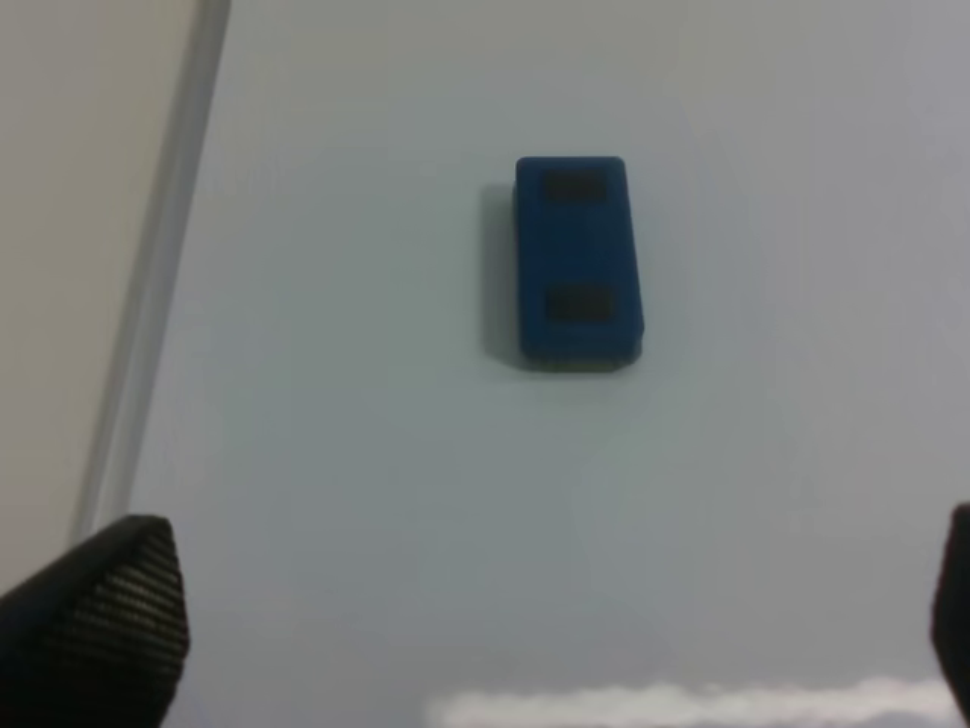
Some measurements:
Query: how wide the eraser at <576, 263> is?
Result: It's about 55mm across.
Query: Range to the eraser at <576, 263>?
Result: 416mm, roughly.
